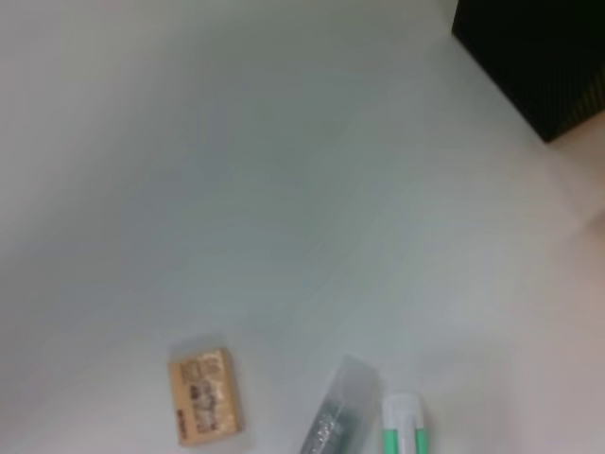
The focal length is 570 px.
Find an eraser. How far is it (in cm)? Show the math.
Position in the image: (204, 396)
Edges: (174, 402), (239, 391)
Size in pixels = sqrt((239 - 174)^2 + (402 - 391)^2) = 66 px
Actual size ≈ 2.4 cm
Distance = focal length * actual size / size in pixels = 570 * 2.4 / 66 = 20.7 cm
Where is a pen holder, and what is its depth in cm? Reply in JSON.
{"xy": [540, 57], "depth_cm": 21.9}
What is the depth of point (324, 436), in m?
0.215
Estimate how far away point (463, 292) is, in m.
0.227
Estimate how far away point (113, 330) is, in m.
0.232
